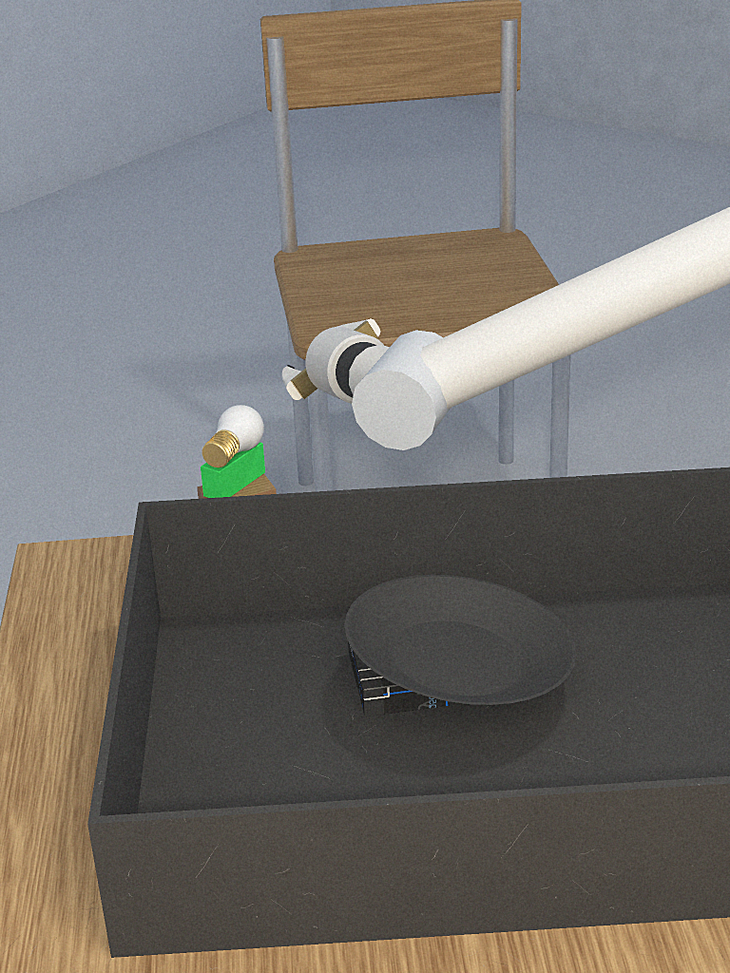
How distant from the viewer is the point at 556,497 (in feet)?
4.346

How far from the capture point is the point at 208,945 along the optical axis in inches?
40.51

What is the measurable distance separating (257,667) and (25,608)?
243 mm

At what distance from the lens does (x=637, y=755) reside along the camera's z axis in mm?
1181

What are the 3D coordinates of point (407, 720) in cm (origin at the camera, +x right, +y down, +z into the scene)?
(3.4, 18.9, 122.9)

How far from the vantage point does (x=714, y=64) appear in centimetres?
434.1

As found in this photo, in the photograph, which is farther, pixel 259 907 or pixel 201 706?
pixel 201 706

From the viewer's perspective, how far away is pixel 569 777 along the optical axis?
3.814ft

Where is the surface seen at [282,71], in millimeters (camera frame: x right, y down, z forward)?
(-132, -665, 2449)

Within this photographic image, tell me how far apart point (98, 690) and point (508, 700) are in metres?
0.354

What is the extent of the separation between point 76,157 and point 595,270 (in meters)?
3.297

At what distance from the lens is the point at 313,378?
1495 mm

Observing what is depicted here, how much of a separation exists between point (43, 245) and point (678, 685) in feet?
9.907

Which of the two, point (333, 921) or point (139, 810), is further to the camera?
point (139, 810)

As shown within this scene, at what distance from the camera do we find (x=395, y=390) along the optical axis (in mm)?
1320

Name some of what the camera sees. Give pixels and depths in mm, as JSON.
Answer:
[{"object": "plate", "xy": [460, 639], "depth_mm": 1270}, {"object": "block", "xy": [233, 473], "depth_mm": 1375}]

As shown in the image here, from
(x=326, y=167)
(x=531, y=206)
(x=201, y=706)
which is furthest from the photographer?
(x=326, y=167)

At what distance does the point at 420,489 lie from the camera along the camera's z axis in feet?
4.312
